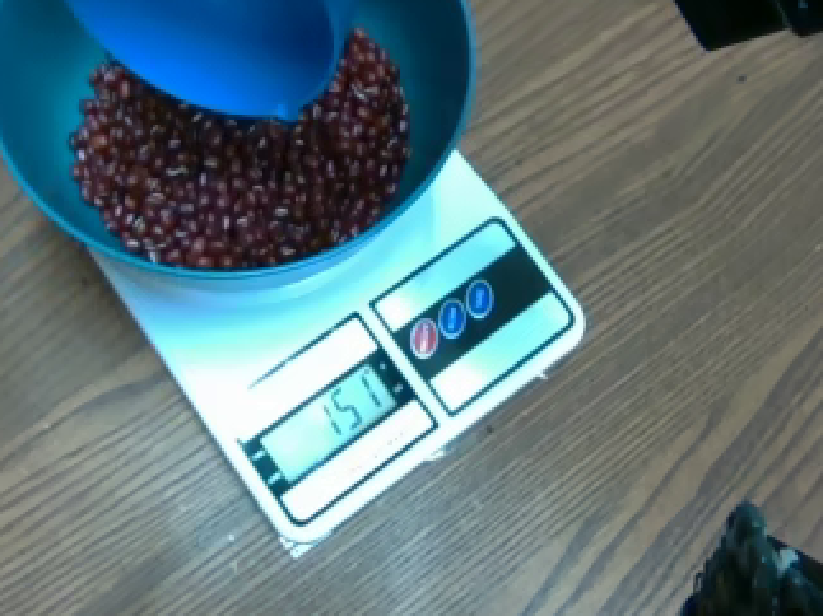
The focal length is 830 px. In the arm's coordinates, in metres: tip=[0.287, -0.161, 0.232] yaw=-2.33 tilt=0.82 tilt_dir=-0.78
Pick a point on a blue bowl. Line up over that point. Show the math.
Blue bowl: at (44, 54)
Where the gripper would land: (305, 585)
Gap right in the picture: about -0.101 m
Gap up in the picture: about 0.183 m
Picture right, in the arm's axes = (cos(yaw), sin(yaw)) = (cos(-2.33), sin(-2.33)) = (-0.688, -0.725)
Picture up, in the arm's axes = (-sin(yaw), cos(yaw)) = (0.725, -0.688)
Move = gap right * picture right + gap up * picture up = -0.101 * (-0.688, -0.725) + 0.183 * (0.725, -0.688) = (0.202, -0.053) m
Target = tip + move = (0.287, -0.161) + (0.202, -0.053) = (0.489, -0.214) m
Length of the move = sqrt(0.202^2 + (-0.053)^2) = 0.209 m
Already lined up (within 0.02 m)? 0.209 >= 0.02, so no
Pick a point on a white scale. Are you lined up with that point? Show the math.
White scale: at (345, 365)
Where the gripper would land: (305, 585)
Gap right in the picture: about 0.015 m
Gap up in the picture: about 0.082 m
Picture right, in the arm's axes = (cos(yaw), sin(yaw)) = (cos(-2.33), sin(-2.33)) = (-0.688, -0.725)
Picture up, in the arm's axes = (-sin(yaw), cos(yaw)) = (0.725, -0.688)
Move = gap right * picture right + gap up * picture up = 0.015 * (-0.688, -0.725) + 0.082 * (0.725, -0.688) = (0.049, -0.067) m
Target = tip + move = (0.287, -0.161) + (0.049, -0.067) = (0.336, -0.228) m
Length of the move = sqrt(0.049^2 + (-0.067)^2) = 0.083 m
Lined up (within 0.02 m)? 0.083 >= 0.02, so no
